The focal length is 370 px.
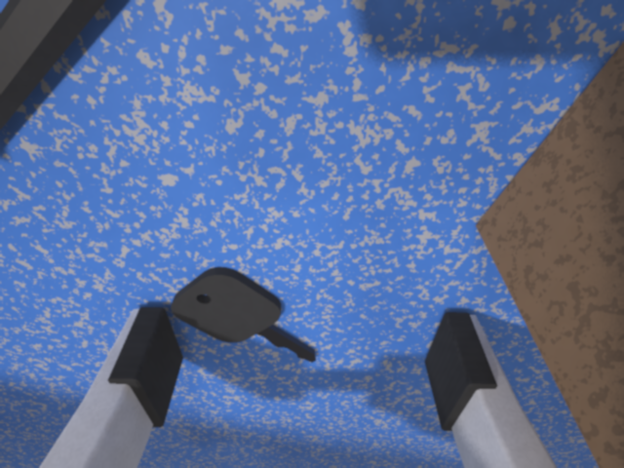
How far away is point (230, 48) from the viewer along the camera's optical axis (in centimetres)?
6.2

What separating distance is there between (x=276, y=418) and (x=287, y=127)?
131mm

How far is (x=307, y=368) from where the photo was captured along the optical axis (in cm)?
13.0

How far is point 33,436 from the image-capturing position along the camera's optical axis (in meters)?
0.172

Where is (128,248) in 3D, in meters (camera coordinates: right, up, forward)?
(-0.046, -0.004, 0.093)

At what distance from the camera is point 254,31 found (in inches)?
2.38

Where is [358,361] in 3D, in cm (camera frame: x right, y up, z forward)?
(1.6, -4.4, 12.6)

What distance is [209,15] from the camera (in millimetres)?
59

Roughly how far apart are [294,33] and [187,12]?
17 mm

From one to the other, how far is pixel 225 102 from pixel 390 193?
39 mm

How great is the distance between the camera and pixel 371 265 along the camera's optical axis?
0.314 feet

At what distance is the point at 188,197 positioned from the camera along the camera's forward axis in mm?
82

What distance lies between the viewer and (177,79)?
2.58 inches
